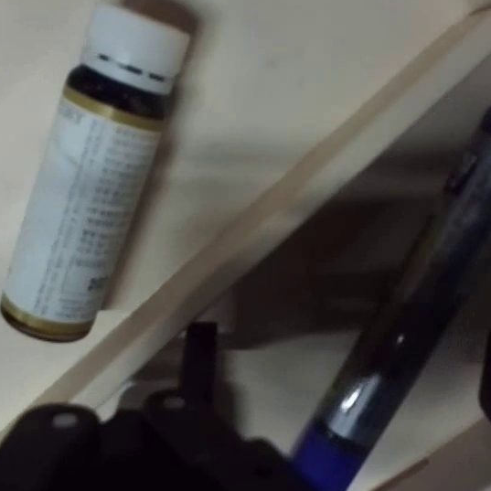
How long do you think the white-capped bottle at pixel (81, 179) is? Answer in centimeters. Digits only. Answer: 7.8
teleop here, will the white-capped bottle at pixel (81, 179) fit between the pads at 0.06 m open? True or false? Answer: True.
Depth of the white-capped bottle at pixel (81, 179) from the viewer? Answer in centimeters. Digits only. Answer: 14.9
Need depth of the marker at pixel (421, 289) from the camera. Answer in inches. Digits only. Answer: 6.5
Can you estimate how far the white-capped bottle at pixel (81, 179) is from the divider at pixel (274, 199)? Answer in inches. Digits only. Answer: 1.8
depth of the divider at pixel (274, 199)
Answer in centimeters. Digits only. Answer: 16.5
